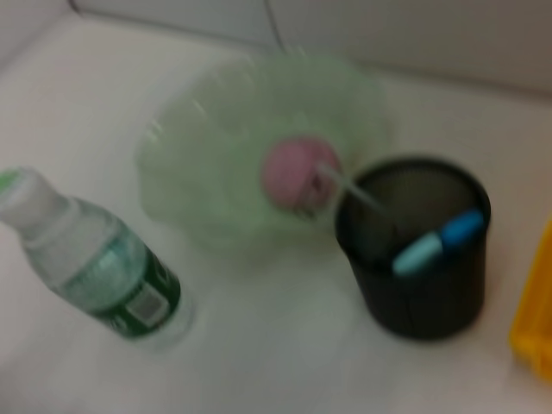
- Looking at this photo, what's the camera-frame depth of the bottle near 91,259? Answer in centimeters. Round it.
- Close to 31cm.
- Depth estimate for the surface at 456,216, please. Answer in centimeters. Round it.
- Depth: 30cm.
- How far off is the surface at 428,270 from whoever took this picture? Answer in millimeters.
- About 263mm.
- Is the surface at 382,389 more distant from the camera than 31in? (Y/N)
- N
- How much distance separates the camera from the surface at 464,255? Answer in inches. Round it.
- It's 10in away.
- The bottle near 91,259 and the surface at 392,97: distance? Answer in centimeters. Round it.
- approx 32cm
